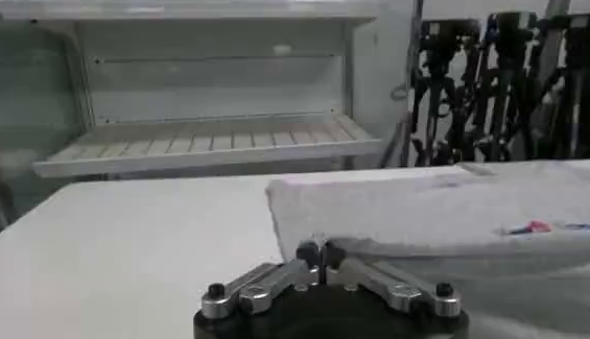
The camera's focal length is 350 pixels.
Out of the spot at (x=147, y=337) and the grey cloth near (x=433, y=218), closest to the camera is the spot at (x=147, y=337).
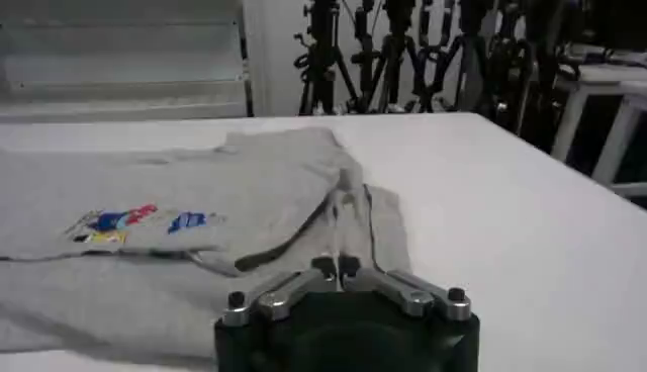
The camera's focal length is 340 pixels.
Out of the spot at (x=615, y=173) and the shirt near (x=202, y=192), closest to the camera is the shirt near (x=202, y=192).
